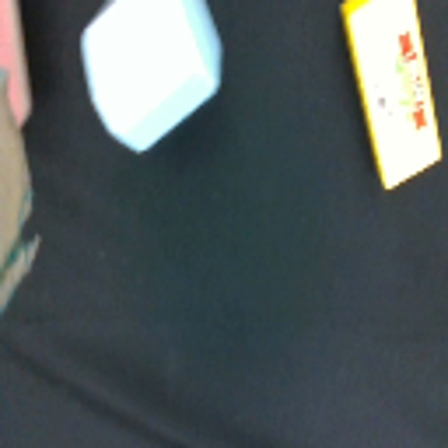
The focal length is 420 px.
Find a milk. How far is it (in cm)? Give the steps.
Position in the image: (155, 68)
Edges: (89, 77), (218, 77)
Apparent size = 218 - 89 = 129 px
Physical size ≈ 6.7 cm
Distance = focal length × physical size / apparent size = 420 × 6.7 / 129 = 21.8 cm
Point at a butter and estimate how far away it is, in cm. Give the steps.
Position in the image: (400, 85)
Edges: (361, 96), (430, 82)
Apparent size = √((430 - 361)² + (96 - 82)²) = 70 px
Physical size ≈ 4.1 cm
Distance = focal length × physical size / apparent size = 420 × 4.1 / 70 = 24.6 cm
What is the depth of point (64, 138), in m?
0.290
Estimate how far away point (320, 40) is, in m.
0.272
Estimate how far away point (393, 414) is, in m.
0.384
